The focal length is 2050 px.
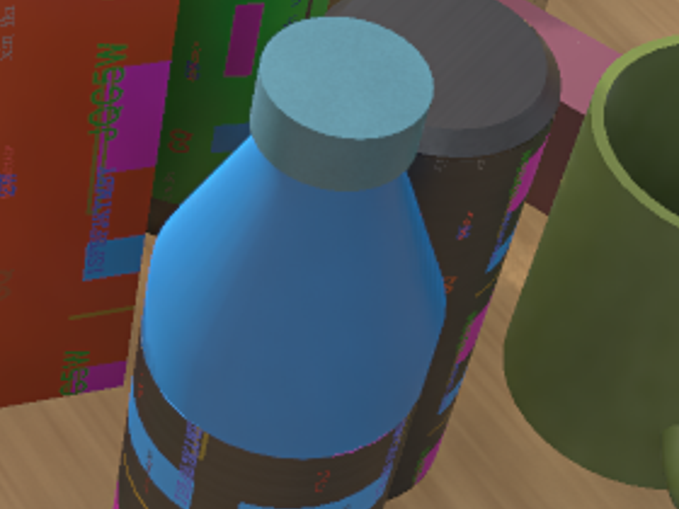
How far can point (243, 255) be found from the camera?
36.7 cm

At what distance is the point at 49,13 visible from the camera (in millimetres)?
418

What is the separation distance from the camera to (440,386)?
0.484 m

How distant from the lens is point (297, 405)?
377 millimetres

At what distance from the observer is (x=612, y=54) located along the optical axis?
22.91 inches
